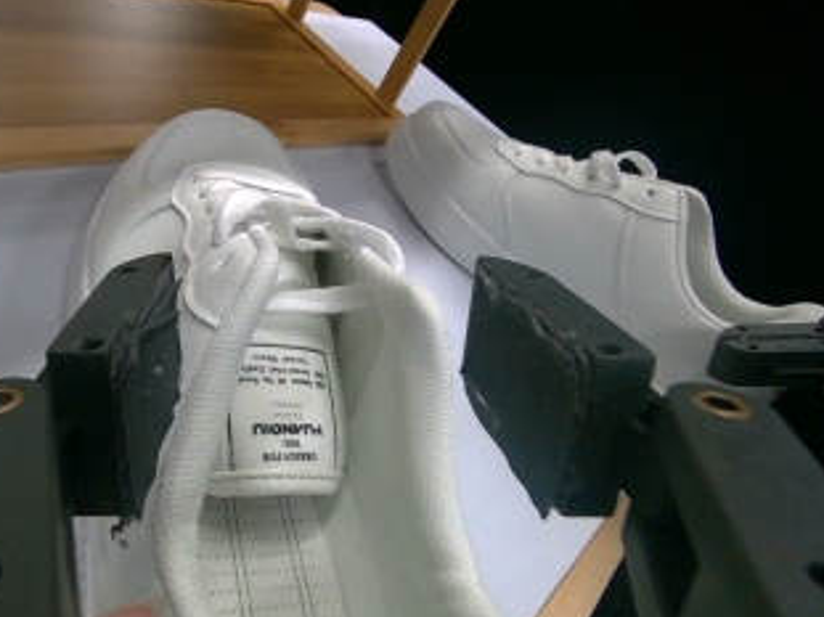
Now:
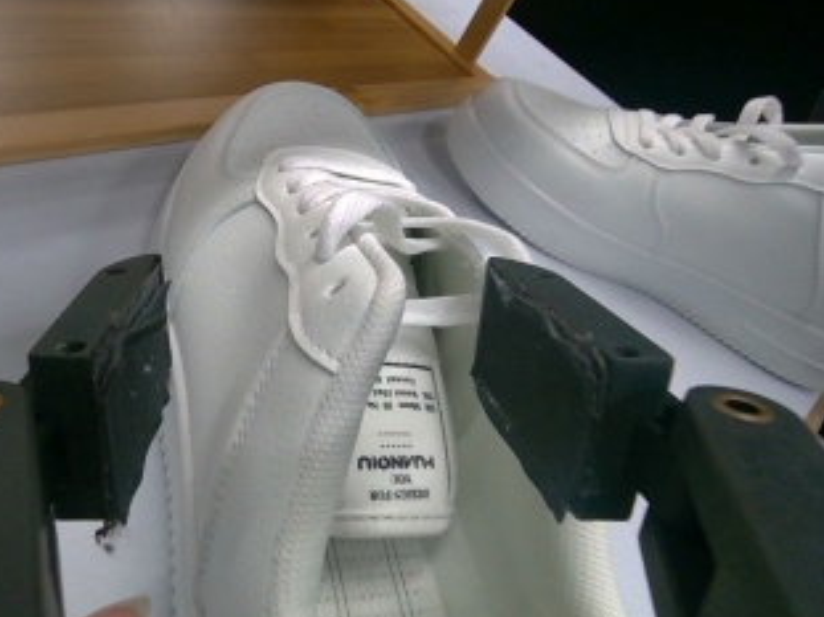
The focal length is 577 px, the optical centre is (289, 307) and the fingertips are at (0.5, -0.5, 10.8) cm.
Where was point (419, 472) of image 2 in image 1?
[308, 438]
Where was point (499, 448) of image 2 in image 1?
[378, 416]
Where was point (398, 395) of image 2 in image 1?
[292, 373]
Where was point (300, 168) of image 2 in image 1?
[212, 178]
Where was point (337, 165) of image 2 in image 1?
[246, 178]
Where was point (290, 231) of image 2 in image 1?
[196, 227]
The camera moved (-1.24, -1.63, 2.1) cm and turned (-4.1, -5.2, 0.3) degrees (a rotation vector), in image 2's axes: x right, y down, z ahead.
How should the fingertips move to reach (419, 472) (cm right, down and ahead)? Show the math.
Match in image 1: (308, 438)
Lens distortion: small
With the camera's turn undone = (308, 438) rotated by (4.1, 5.2, -0.3) degrees = (361, 396)
Shift in y = 396 - 472 = -76 px
Pixels from centre = 396 - 307 = 89 px
Depth = (focal length * move down - pixels from centre * move ahead) / shift = (577 * (-1.63) - 89 * 2.1) / (-76) = (-940.51 - 186.9) / (-76) = -1127.41 / (-76) = 14.8 cm
Right of the camera = (x - centre x) * depth / focal length = (419 - 289) * 14.8 / 577 = 3.3 cm
Down from the camera = (y - centre y) * depth / focal length = (472 - 307) * 14.8 / 577 = 4.2 cm
From the fingertips = (right, down, depth) - fingertips = (3.3, 4.2, 14.8) - (0.5, -0.5, 10.8) = (2.8, 4.7, 4.0) cm
If I closed now, would that point be between the fingertips? no
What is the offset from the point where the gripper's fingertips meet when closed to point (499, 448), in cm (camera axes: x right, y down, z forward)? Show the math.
Match in image 1: (378, 416)
Lens distortion: small
With the camera's turn undone = (378, 416) rotated by (4.1, 5.2, -0.3) degrees = (432, 375)
Shift in y = 375 - 448 = -73 px
Pixels from centre = 375 - 307 = 68 px
Depth = (focal length * move down - pixels from centre * move ahead) / shift = (577 * (-1.63) - 68 * 2.1) / (-73) = (-940.51 - 142.8) / (-73) = -1083.31 / (-73) = 14.8 cm
Right of the camera = (x - centre x) * depth / focal length = (499 - 289) * 14.8 / 577 = 5.4 cm
Down from the camera = (y - centre y) * depth / focal length = (448 - 307) * 14.8 / 577 = 3.6 cm
From the fingertips = (right, down, depth) - fingertips = (5.4, 3.6, 14.8) - (0.5, -0.5, 10.8) = (4.9, 4.1, 4.0) cm
If I closed now, would that point be between the fingertips? no
